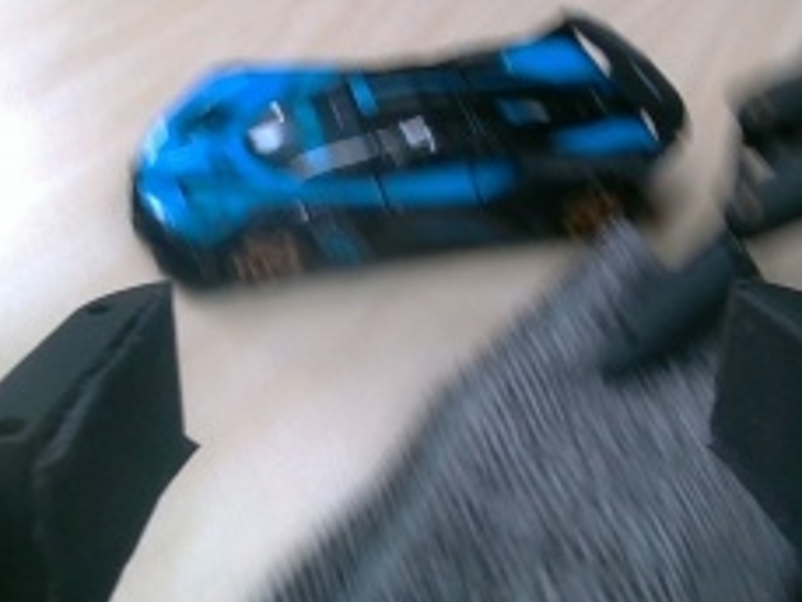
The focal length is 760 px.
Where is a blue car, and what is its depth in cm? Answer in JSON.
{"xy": [320, 166], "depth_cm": 19.7}
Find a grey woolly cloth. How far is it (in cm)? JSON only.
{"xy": [558, 565], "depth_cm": 13.3}
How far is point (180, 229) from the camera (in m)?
0.190
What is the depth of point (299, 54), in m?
0.276
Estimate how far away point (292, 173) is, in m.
0.196
